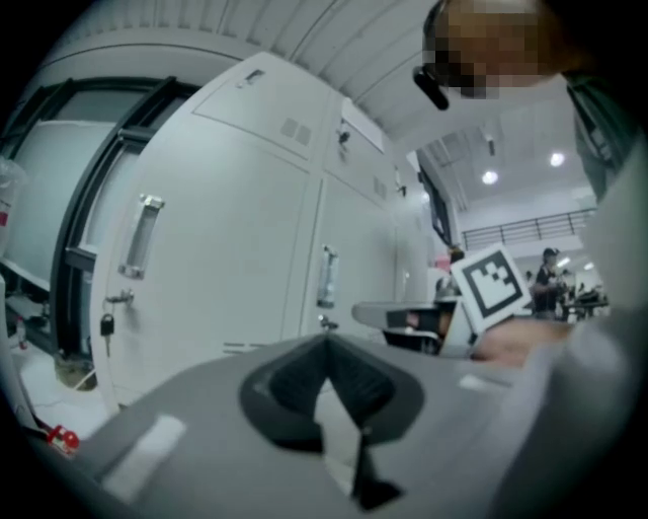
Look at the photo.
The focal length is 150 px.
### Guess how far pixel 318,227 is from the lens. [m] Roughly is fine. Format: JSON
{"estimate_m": 0.28}

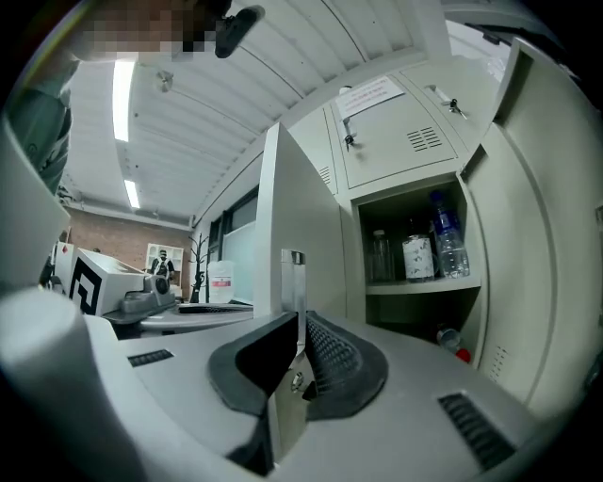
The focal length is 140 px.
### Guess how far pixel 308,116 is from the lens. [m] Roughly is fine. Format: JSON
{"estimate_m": 0.49}

